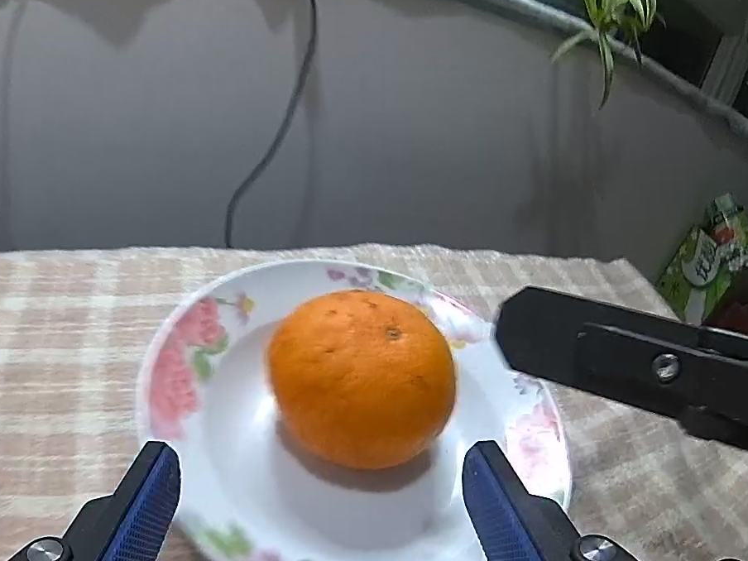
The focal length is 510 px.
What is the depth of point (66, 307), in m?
0.238
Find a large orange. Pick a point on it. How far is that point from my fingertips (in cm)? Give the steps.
Where the fingertips would meet: at (321, 449), depth ≈ 13.1 cm
Large orange: at (362, 369), depth ≈ 17.0 cm
Forward = object depth − fingertip depth = 17.0 − 13.1 = 3.9 cm
Right of the fingertips ≈ 1.4 cm
Down from the fingertips ≈ -1.7 cm
Distance = √(forward² + right² + down²) = √(3.9² + 1.4² + (-1.7)²) = 4.5 cm
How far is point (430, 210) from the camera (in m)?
0.525
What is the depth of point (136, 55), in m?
0.339
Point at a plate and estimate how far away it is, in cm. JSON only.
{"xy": [288, 523], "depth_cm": 17.6}
